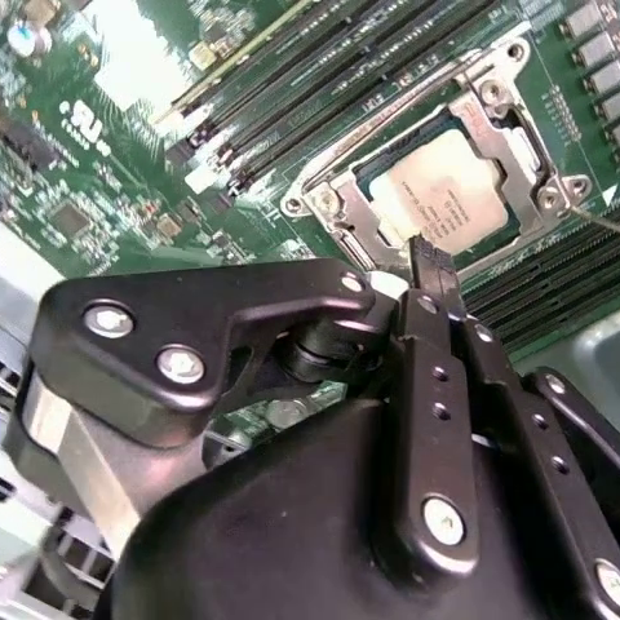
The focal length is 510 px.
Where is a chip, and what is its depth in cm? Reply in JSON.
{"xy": [439, 193], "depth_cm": 18.6}
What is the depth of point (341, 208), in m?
0.190
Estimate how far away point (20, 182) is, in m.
0.186
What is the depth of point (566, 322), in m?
0.227
